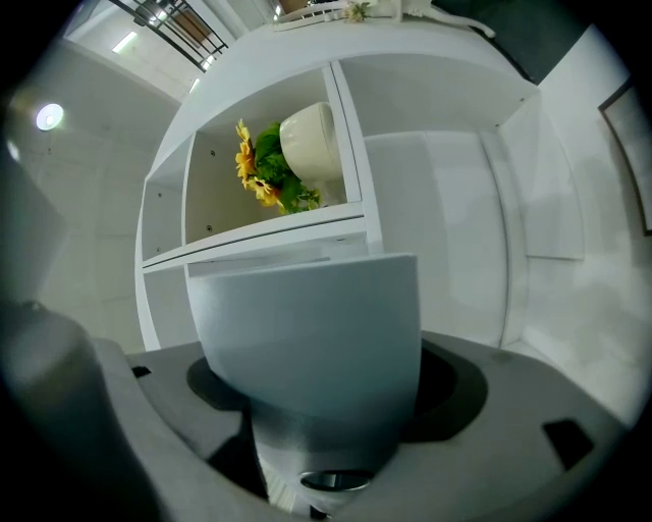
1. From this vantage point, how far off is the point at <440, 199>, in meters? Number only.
0.351
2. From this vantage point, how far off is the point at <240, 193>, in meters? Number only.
0.381
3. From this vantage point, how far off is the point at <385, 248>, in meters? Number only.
0.391
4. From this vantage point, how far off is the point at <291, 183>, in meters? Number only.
0.243
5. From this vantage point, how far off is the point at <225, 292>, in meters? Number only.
0.053
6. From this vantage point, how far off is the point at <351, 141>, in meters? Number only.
0.154
